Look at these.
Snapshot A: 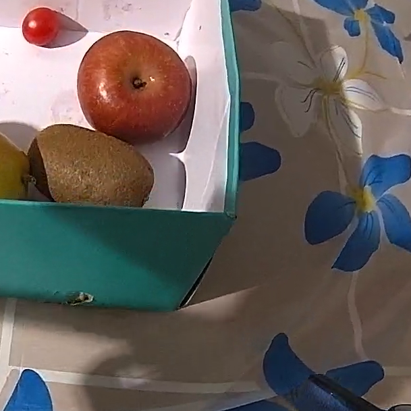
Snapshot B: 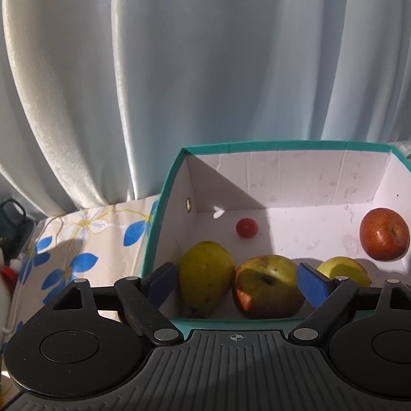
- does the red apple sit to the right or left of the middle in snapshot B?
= right
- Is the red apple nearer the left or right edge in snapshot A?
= left
